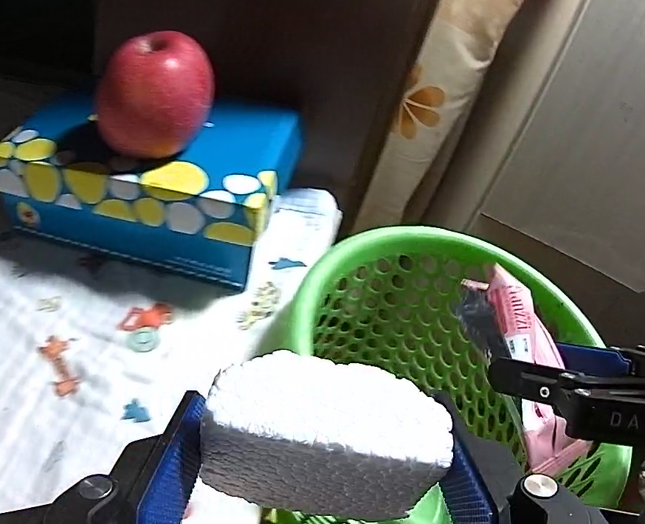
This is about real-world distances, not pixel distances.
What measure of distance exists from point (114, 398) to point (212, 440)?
19.2 cm

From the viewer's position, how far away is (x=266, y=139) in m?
0.340

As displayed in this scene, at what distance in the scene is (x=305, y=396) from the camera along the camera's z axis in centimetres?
9.7

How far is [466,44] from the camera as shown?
595 millimetres

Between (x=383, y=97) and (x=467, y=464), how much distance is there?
351 mm

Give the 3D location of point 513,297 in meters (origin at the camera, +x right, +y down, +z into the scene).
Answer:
(0.107, 0.019, 0.240)

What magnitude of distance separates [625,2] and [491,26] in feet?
0.680

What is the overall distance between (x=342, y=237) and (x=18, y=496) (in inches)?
15.74

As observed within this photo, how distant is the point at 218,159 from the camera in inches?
12.13

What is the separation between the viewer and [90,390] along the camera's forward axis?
25.1cm

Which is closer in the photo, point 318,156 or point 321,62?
point 321,62

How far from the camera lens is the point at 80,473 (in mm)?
212

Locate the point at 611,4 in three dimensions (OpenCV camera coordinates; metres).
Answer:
(0.373, -0.339, 0.430)

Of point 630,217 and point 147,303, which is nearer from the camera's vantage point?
point 147,303

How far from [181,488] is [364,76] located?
0.358 m

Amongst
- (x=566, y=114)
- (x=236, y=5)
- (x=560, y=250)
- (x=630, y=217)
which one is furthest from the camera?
(x=560, y=250)

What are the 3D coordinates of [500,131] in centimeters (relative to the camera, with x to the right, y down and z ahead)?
(27.9, -20.7, 65.5)

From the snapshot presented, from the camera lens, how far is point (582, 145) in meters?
0.563

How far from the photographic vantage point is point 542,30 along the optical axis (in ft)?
1.817

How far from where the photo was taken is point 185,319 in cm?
30.7

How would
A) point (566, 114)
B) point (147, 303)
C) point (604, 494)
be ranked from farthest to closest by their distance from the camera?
point (566, 114) > point (147, 303) > point (604, 494)

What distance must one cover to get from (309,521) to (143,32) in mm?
467

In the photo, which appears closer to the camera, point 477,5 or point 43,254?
point 43,254
